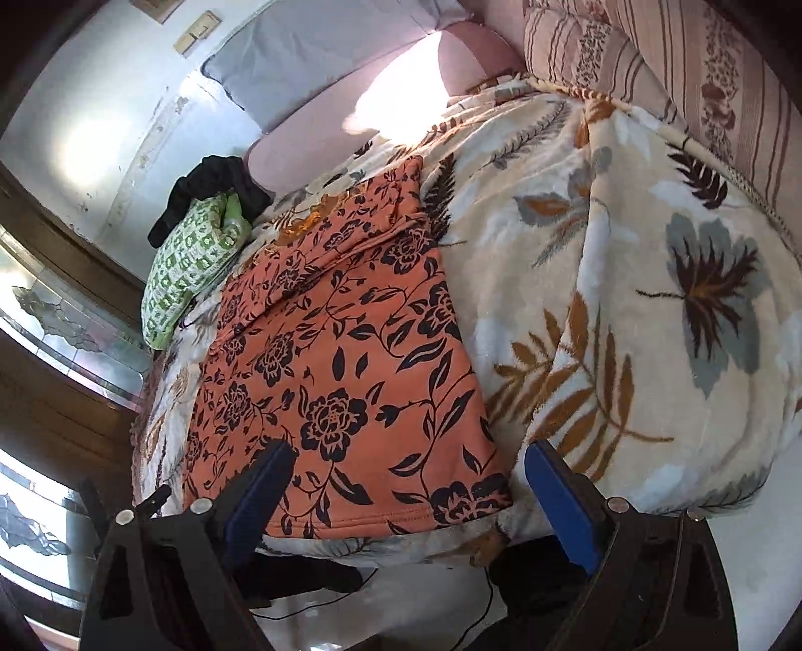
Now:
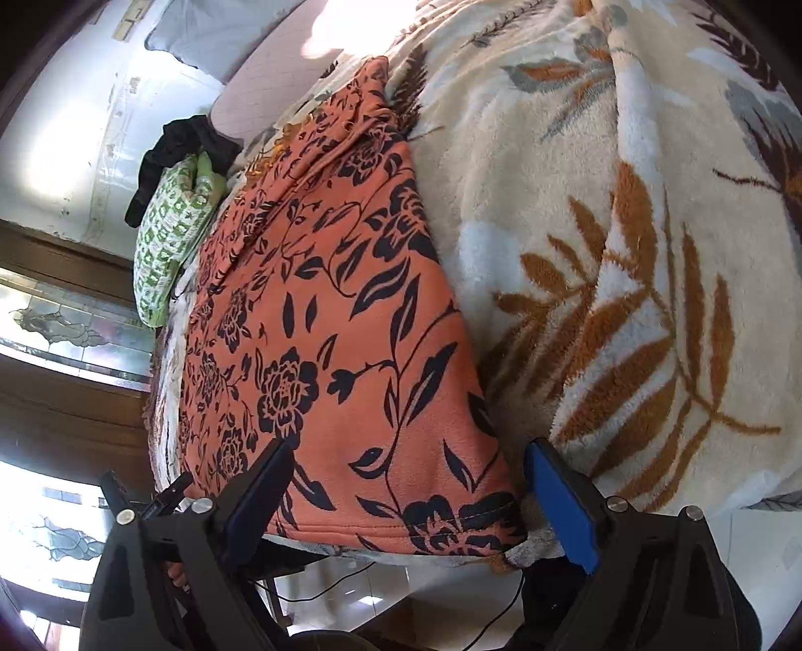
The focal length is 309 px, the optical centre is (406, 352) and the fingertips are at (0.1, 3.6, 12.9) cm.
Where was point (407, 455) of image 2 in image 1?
[437, 457]
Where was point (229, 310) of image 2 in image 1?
[271, 350]
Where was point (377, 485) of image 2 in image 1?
[412, 480]
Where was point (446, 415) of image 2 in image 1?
[466, 430]
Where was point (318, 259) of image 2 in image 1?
[370, 326]
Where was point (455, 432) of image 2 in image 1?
[470, 440]
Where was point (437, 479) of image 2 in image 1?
[456, 471]
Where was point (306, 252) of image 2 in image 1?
[357, 319]
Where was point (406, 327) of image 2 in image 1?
[441, 380]
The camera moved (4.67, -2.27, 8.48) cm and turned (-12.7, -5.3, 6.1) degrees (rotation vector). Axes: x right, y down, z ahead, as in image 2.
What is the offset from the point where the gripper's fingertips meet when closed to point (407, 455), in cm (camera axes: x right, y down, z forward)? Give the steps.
In image 1: (437, 457)
Lens distortion: small
With the camera's turn undone = (437, 457) rotated by (12.7, 5.3, -6.1) degrees = (471, 381)
Shift in y = 381 − 455 = -74 px
Pixels from centre = 381 − 352 = 29 px
Depth = (focal length × move down − pixels from centre × move ahead) ÷ shift = (309 × (-2.27) − 29 × 8.48) ÷ (-74) = (-701.43 − 245.92) ÷ (-74) = -947.35 ÷ (-74) = 12.8 cm
Right of the camera = (x − centre x) × depth ÷ focal length = (407 − 406) × 12.8 ÷ 309 = 0.0 cm
Down from the camera = (y − centre y) × depth ÷ focal length = (455 − 352) × 12.8 ÷ 309 = 4.3 cm
From the fingertips = (right, down, depth) − fingertips = (0.0, 4.3, 12.8) − (0.1, 3.6, 12.9) = (-0.1, 0.7, -0.1) cm
Would the fingertips close on that exact spot? yes
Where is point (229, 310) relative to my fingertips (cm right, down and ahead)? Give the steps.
In image 1: (271, 350)
Lens distortion: too large to triangulate
Depth ≈ 28.9 cm
Right of the camera ≈ -18.8 cm
Down from the camera ≈ -4.5 cm
From the fingertips = (right, down, depth) − fingertips = (-18.8, -4.5, 28.9) − (0.1, 3.6, 12.9) = (-18.9, -8.1, 16.0) cm
Would the fingertips close on that exact spot? no
